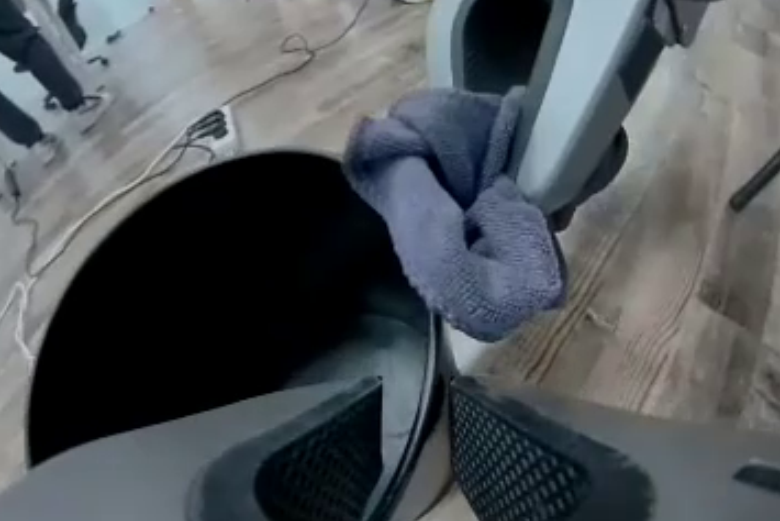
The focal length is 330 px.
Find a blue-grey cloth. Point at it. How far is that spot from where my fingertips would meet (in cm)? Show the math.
Where the fingertips would meet: at (439, 369), depth ≈ 11.0 cm
Blue-grey cloth: at (482, 253), depth ≈ 9.2 cm
Ahead = object depth − fingertip depth = 9.2 − 11.0 = -1.8 cm
Right of the fingertips ≈ 1.0 cm
Down from the fingertips ≈ -4.3 cm
Distance = √(ahead² + right² + down²) = √((-1.8)² + 1.0² + (-4.3)²) = 4.8 cm
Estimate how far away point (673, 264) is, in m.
0.349
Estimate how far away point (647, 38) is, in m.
0.082
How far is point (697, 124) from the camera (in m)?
0.487
